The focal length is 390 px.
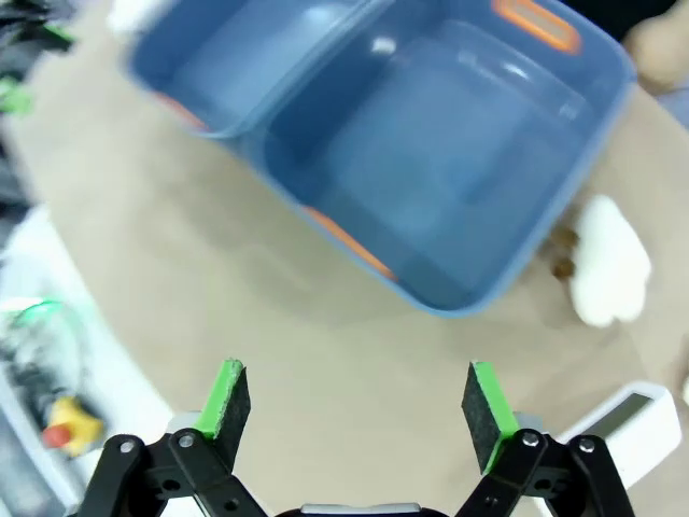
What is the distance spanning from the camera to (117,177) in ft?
1.371

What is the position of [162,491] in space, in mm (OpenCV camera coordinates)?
(-51, 63, 88)

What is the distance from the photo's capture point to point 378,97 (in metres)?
0.355

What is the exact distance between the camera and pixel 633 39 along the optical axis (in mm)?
322

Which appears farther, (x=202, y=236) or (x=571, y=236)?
(x=202, y=236)

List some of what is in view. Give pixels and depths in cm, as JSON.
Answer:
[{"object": "clock", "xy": [635, 425], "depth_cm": 21.0}]

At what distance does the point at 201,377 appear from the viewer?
1.176 ft

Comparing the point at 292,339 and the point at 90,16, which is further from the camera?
the point at 90,16

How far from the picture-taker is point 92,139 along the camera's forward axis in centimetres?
44.1

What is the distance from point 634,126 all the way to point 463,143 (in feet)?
0.659

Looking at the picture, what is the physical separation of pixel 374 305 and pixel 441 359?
0.075 m

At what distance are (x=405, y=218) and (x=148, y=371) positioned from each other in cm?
30.7

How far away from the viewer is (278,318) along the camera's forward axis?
35.2 cm

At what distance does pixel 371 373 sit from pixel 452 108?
255mm

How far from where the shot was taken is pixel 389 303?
1.096 ft

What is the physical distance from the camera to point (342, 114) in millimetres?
347

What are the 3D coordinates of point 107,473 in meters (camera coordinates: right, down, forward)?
(-0.060, 0.052, 0.075)
